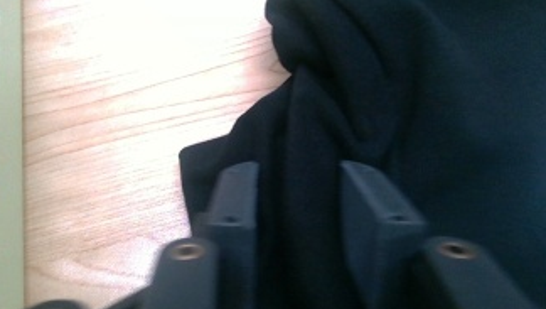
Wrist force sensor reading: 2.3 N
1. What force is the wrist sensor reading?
2.3 N
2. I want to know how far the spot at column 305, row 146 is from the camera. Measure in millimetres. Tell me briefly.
Looks like 100 mm.
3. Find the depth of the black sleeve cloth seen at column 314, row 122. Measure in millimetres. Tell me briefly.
It's about 103 mm away.
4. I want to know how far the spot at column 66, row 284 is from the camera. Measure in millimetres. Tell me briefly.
Roughly 107 mm from the viewpoint.
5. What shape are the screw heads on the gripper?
The screw heads on the gripper are round.
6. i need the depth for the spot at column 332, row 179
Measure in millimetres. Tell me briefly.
98 mm from the camera.
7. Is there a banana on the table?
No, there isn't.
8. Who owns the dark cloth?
I can't tell from the photo who owns the cloth.
